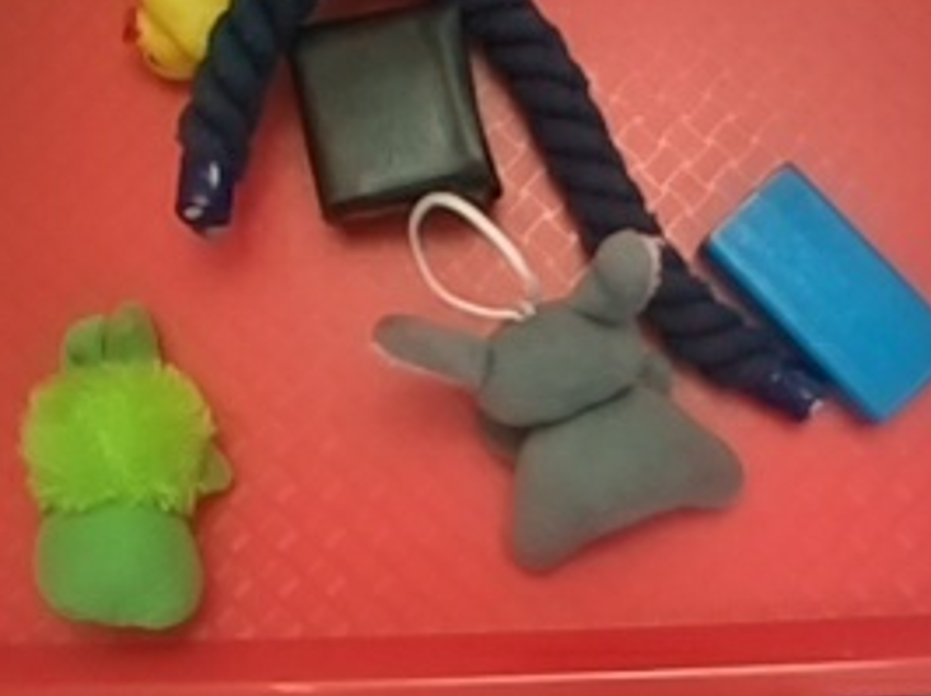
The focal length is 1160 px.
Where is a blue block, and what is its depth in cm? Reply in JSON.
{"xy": [834, 292], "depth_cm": 27.2}
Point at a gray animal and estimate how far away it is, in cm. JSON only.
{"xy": [575, 414], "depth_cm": 25.1}
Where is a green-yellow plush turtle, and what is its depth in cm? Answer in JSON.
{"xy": [117, 470], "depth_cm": 24.8}
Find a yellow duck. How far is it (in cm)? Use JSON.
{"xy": [183, 5], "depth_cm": 26.1}
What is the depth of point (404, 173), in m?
0.26
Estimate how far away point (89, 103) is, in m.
0.28
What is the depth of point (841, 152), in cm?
28.9
